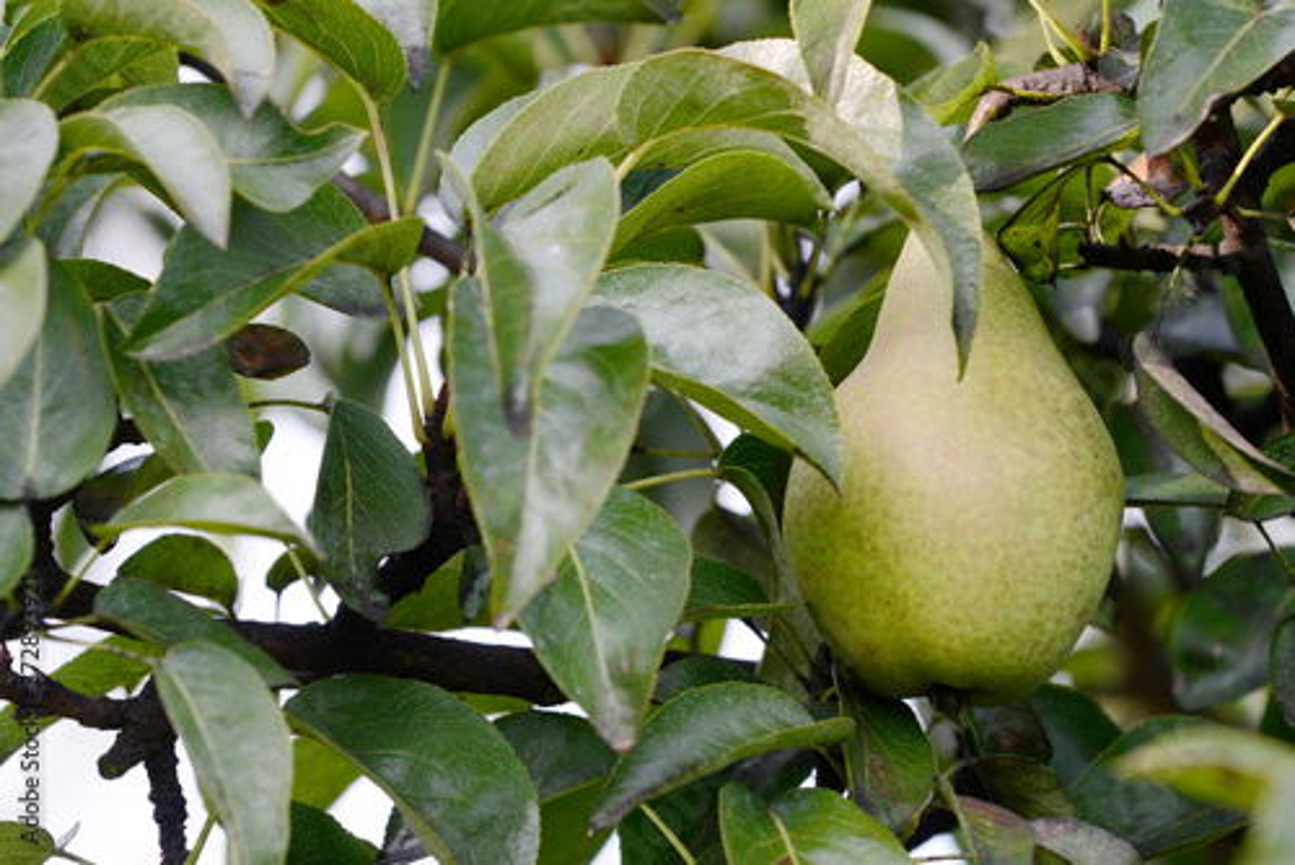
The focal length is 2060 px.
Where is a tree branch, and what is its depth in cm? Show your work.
Pixel: (1153, 257)
Edge pixels: (1081, 255), (1226, 260)
Apparent size = √((1226 − 1081)² + (260 − 255)²) = 145 px
Physical size ≈ 3.7 cm
Depth = focal length × physical size ÷ apparent size = 2060 × 3.7 ÷ 145 = 52.6 cm
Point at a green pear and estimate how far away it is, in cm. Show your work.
Pixel: (957, 501)
Edge pixels: (946, 687), (988, 242)
Apparent size = √((988 − 946)² + (687 − 242)²) = 447 px
Physical size ≈ 9.8 cm
Depth = focal length × physical size ÷ apparent size = 2060 × 9.8 ÷ 447 = 45.2 cm
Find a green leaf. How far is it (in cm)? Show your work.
Pixel: (843, 138)
Edge pixels: (659, 55), (977, 218)
Apparent size = √((977 − 659)² + (218 − 55)²) = 357 px
Physical size ≈ 7.3 cm
Depth = focal length × physical size ÷ apparent size = 2060 × 7.3 ÷ 357 = 42.1 cm
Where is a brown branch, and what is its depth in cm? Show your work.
Pixel: (405, 659)
Edge pixels: (231, 625), (565, 697)
Apparent size = √((565 − 231)² + (697 − 625)²) = 342 px
Physical size ≈ 8.1 cm
Depth = focal length × physical size ÷ apparent size = 2060 × 8.1 ÷ 342 = 48.8 cm
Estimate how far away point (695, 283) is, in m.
0.434
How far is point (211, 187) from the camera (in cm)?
37.4
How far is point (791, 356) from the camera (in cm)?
42.2
